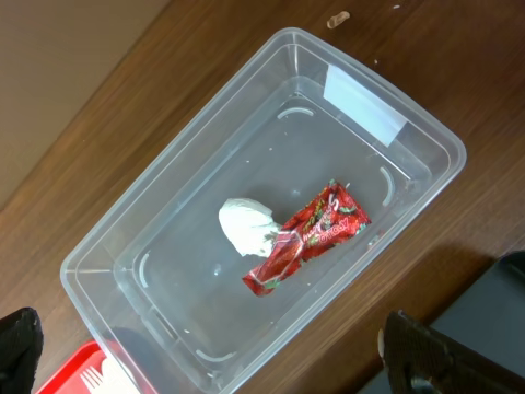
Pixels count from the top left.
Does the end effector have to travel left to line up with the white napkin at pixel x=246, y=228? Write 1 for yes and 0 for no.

0

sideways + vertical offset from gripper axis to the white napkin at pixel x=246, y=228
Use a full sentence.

The alignment correction needed for the white napkin at pixel x=246, y=228 in the gripper's own frame is 3.3 centimetres right and 10.4 centimetres down.

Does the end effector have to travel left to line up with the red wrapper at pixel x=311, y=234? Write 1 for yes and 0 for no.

0

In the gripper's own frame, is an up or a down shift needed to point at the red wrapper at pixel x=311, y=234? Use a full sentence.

For pointing at the red wrapper at pixel x=311, y=234, the required vertical shift in the end effector's frame is down.

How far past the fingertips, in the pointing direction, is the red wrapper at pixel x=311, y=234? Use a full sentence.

The red wrapper at pixel x=311, y=234 lies ahead of the gripper tips, along the gripper axis, by 23.8 centimetres.

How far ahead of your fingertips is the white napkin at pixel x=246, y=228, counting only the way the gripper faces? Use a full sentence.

The fingertips would come level with the white napkin at pixel x=246, y=228 after a forward move of 23.5 centimetres.

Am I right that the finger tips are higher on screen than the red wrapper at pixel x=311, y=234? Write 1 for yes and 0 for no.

0.

